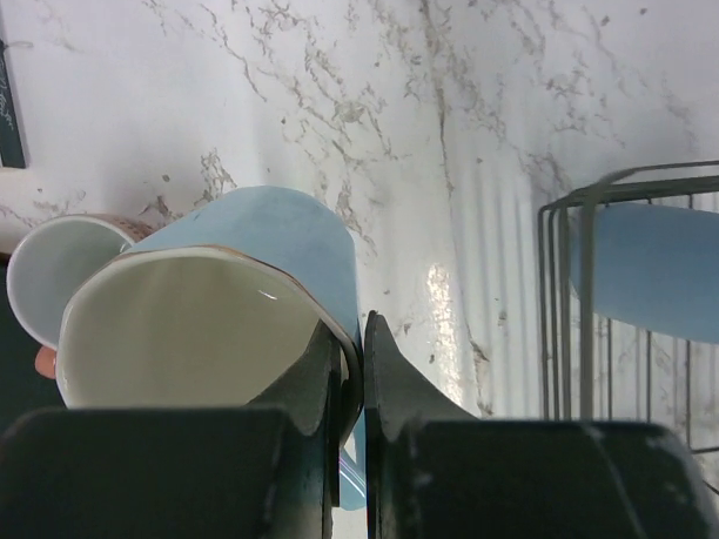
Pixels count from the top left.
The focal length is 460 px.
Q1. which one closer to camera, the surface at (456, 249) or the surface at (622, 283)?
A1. The surface at (622, 283).

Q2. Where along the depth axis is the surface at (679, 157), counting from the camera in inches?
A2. 12.7 inches.

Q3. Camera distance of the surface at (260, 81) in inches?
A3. 11.5 inches.

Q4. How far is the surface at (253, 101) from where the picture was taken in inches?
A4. 11.6 inches.

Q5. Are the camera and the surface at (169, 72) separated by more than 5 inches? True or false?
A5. True.

